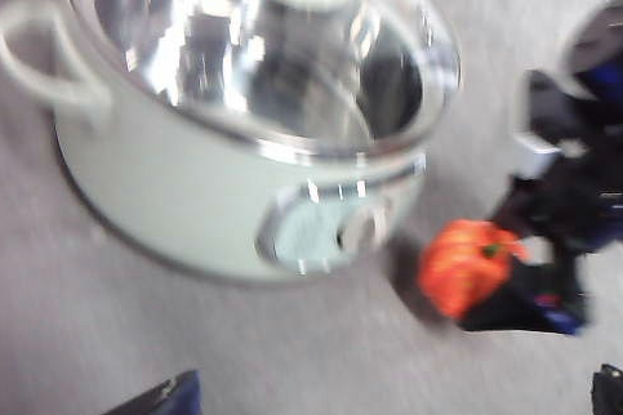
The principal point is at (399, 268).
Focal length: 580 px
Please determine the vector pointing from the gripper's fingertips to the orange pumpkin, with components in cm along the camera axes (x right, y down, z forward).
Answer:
(4.5, -2.9, 26.2)
